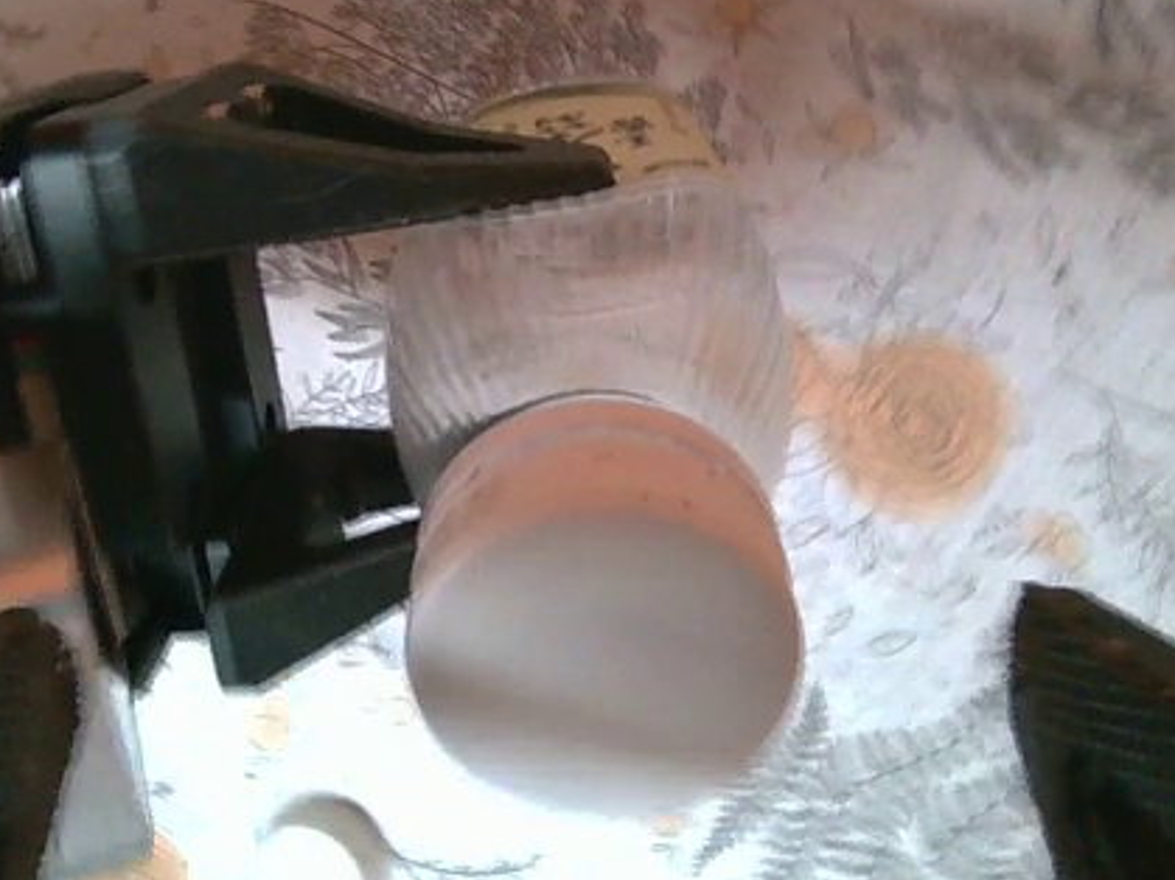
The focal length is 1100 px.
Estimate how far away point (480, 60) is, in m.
0.319
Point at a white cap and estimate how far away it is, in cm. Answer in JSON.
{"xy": [323, 850], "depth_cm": 30.9}
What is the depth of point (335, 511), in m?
0.205
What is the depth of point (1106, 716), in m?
0.080
